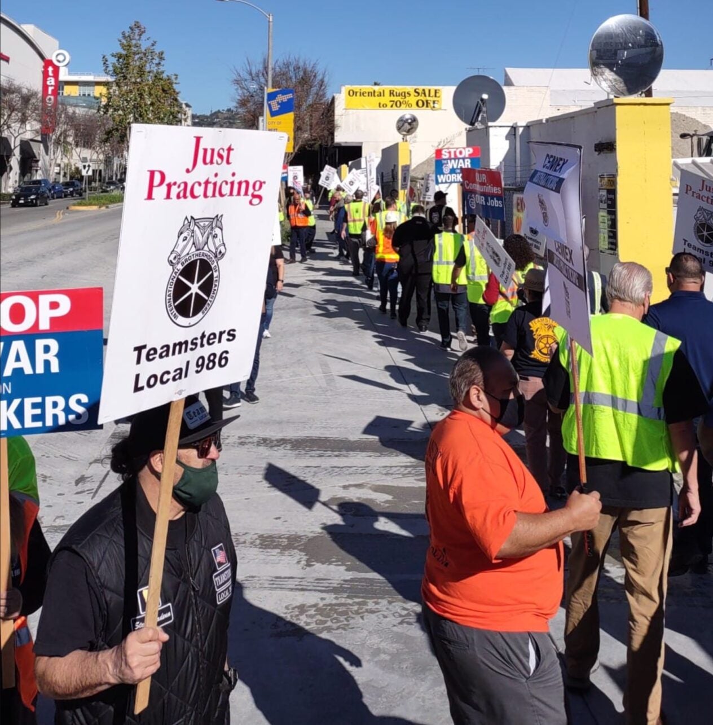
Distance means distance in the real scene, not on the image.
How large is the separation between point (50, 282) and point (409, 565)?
15115 millimetres

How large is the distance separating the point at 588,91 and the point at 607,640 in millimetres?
42406

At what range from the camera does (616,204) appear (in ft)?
32.0

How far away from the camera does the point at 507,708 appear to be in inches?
118

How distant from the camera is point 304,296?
1812cm

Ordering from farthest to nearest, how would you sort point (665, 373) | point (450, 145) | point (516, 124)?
point (450, 145), point (516, 124), point (665, 373)

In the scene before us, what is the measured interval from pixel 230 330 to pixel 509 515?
1.05m

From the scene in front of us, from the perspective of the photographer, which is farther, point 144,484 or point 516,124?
point 516,124

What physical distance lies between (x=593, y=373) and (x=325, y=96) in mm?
52537

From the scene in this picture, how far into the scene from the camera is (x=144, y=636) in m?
2.35

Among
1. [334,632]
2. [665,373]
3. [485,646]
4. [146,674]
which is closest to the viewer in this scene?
[146,674]

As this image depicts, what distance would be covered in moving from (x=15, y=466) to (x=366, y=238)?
1510 centimetres

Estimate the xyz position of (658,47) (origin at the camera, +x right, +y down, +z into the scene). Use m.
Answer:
(3.24, -3.39, 9.95)

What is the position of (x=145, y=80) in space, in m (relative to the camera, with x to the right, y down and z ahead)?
(-11.04, -14.77, 48.47)

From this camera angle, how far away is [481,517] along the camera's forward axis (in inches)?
115

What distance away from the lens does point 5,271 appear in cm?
2109

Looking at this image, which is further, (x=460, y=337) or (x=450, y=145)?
(x=450, y=145)

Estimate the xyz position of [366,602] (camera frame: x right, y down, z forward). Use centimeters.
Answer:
(6, 139, 537)

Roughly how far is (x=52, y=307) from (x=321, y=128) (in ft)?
164

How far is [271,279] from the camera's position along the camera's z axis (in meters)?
10.7

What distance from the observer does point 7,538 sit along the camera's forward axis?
8.36 feet

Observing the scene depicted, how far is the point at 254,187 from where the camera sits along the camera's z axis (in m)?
2.64

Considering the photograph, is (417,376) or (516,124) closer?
(417,376)
